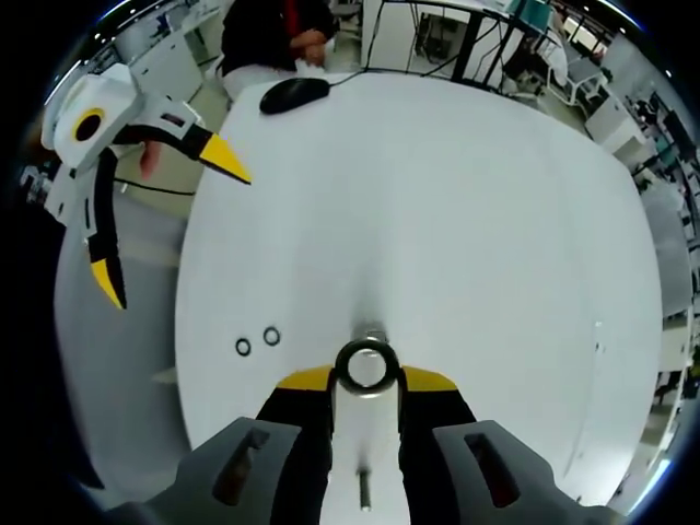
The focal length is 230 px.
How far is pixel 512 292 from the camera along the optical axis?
0.21m

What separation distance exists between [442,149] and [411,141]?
4.1 cm

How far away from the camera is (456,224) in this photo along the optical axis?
233mm

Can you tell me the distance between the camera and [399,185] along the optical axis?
243 millimetres

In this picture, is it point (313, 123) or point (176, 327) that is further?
point (313, 123)

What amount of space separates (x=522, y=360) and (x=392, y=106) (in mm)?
372

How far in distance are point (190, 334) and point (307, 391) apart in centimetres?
21.3

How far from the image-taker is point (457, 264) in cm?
22.2

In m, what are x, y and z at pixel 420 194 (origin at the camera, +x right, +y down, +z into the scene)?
(0.068, -0.081, 0.241)

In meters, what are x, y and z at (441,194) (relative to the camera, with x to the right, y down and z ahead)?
(0.093, -0.083, 0.242)

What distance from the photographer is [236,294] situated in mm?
215

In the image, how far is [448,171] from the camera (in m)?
0.25

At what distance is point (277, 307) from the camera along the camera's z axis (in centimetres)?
21.2

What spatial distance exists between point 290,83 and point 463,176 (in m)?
0.28

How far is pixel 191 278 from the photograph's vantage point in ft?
0.72

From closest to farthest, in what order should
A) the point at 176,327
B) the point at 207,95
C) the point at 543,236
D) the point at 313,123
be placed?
1. the point at 176,327
2. the point at 543,236
3. the point at 313,123
4. the point at 207,95

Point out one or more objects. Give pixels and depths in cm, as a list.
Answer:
- large washer (363, 364): 20.0 cm

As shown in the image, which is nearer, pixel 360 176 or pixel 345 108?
pixel 360 176
